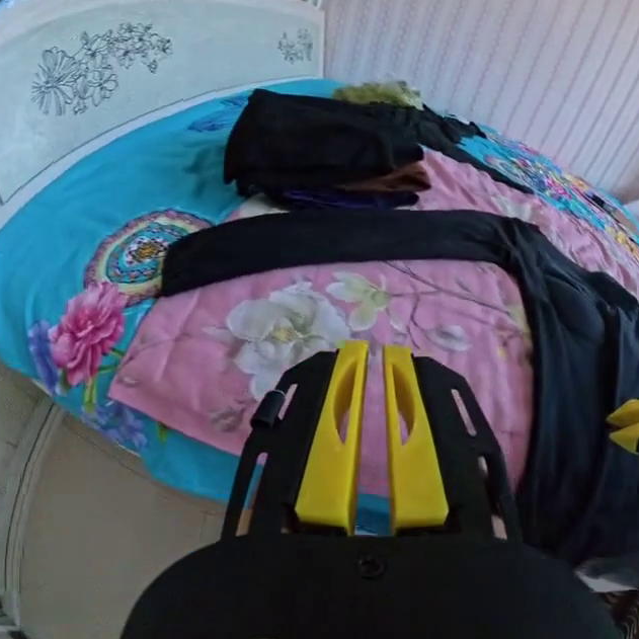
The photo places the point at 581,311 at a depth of 34.9 cm.
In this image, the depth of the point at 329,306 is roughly 32.7 cm.
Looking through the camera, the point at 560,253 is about 51.8 cm away.
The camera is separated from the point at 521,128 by 148.5 cm.
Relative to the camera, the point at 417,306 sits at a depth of 34.7 cm.
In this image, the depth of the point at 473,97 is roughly 149.3 cm.
